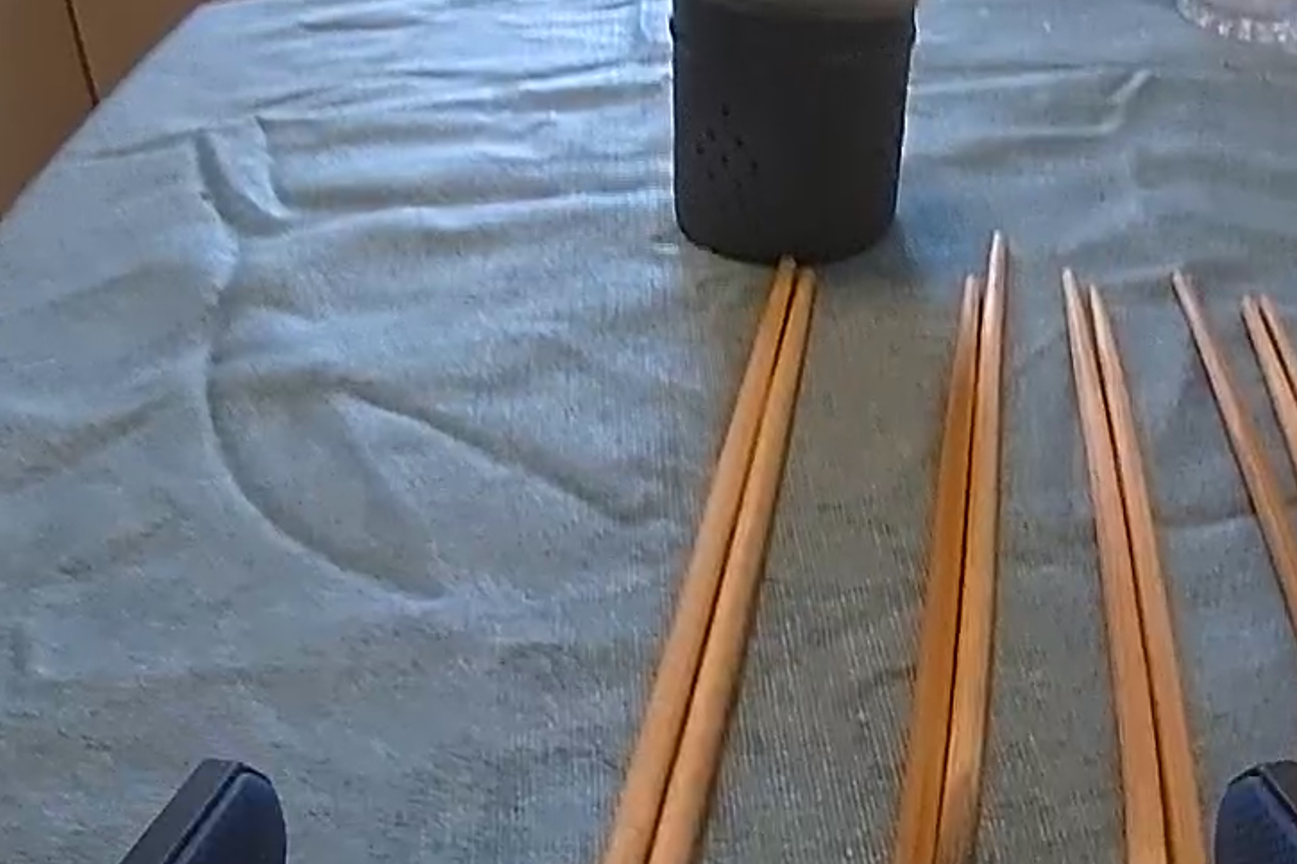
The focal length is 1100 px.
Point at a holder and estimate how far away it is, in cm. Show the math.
Location: (791, 76)
Edge pixels: (670, 68), (910, 97)
Size in pixels = √((910 − 670)² + (97 − 68)²) = 242 px
True size ≈ 7.3 cm
Depth = focal length × true size / size in pixels = 1100 × 7.3 / 242 = 33.2 cm
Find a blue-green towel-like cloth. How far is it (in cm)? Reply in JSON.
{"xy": [45, 550], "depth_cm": 24.7}
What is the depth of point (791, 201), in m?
0.331
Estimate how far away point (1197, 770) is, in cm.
20.5
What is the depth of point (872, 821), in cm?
19.9
